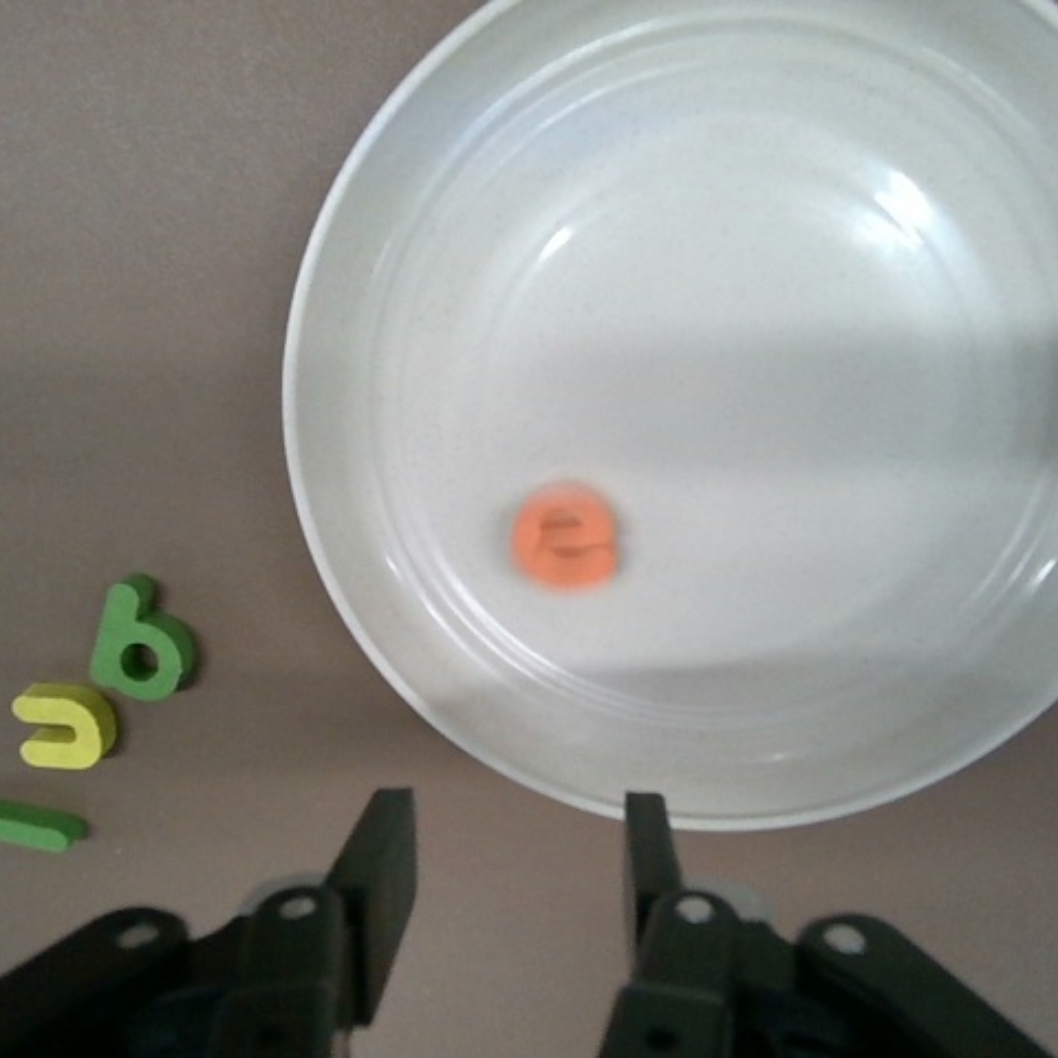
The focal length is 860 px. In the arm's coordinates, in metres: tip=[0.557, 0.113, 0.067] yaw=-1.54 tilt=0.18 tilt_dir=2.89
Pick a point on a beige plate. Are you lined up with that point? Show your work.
Beige plate: at (1015, 221)
Spot straight below the gripper: (545, 698)
Gap right in the image ≈ 0.105 m
Gap up in the image ≈ 0.115 m
Image right, in the arm's axes = (cos(yaw), sin(yaw)) = (cos(-1.54), sin(-1.54)) = (0.031, -1.000)
Image up, in the arm's axes = (-sin(yaw), cos(yaw)) = (1.000, 0.031)
Move = gap right * image right + gap up * image up = 0.105 * (0.031, -1.000) + 0.115 * (1.000, 0.031) = (0.118, -0.101) m
Goal = tip + move = (0.557, 0.113) + (0.118, -0.101) = (0.675, 0.012) m
Length of the move = sqrt(0.118^2 + (-0.101)^2) = 0.155 m
Lined up (within 0.02 m)? 0.155 >= 0.02, so no
